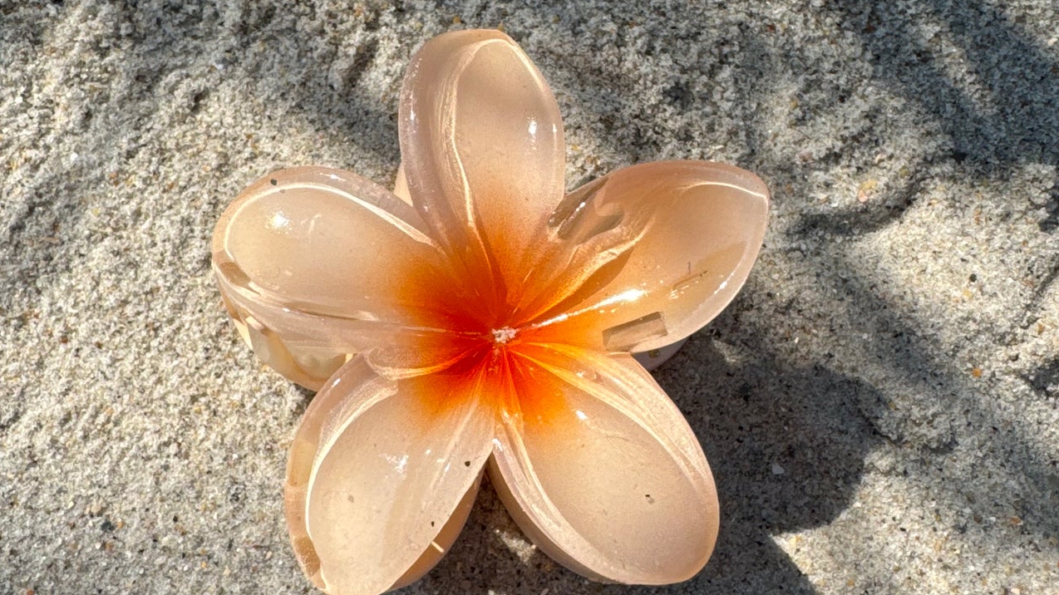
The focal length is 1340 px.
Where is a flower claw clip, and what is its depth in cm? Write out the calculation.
Position in the image: (487, 333)
Opposite edges: (410, 64), (563, 563)
Span in pixels = sqrt((563 - 410)^2 + (563 - 64)^2) = 522 px
True span: about 7.2 cm
Depth = focal length * true span / span in pixels = 1340 * 7.2 / 522 = 18.5 cm
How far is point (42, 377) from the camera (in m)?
0.211
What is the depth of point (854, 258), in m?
0.219
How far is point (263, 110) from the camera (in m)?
0.217
